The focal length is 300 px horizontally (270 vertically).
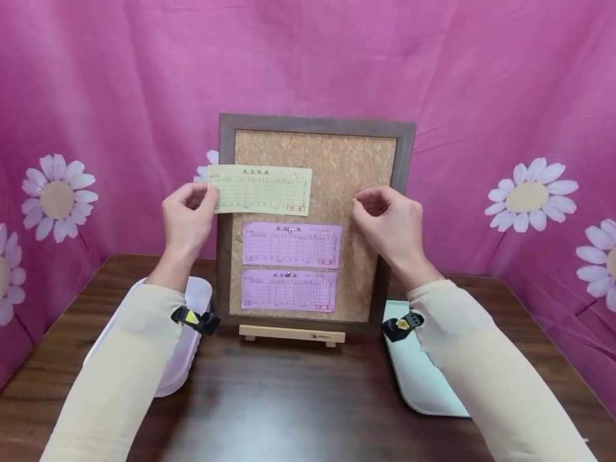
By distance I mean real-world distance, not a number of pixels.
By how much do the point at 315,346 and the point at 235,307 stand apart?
179 mm

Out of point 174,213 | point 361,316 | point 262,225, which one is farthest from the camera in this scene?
point 361,316

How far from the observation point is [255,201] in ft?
1.56

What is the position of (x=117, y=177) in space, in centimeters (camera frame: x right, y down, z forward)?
(-40.1, -12.4, 58.4)

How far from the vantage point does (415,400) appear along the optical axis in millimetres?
491

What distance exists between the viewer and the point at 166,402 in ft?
1.47

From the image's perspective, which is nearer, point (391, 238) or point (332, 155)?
point (391, 238)

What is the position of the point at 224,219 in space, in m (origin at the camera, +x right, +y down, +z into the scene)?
(-0.139, -0.022, 0.480)

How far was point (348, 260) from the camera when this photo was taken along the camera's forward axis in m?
0.52

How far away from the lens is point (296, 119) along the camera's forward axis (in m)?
0.46

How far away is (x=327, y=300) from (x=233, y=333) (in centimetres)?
20.4

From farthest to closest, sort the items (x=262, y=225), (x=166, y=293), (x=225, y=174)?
(x=262, y=225), (x=225, y=174), (x=166, y=293)

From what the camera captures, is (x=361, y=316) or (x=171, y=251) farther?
(x=361, y=316)

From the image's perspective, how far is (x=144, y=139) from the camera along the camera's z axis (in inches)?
21.29

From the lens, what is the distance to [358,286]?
1.736 feet

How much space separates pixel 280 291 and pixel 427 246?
40.9 centimetres

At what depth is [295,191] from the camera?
0.48 m

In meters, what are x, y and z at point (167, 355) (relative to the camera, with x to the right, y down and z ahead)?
(-0.165, 0.163, 0.332)

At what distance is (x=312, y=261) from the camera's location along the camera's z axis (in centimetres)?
51.2

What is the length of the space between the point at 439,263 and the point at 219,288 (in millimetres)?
555

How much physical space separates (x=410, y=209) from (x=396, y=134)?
0.15 metres

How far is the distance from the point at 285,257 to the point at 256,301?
0.11 meters
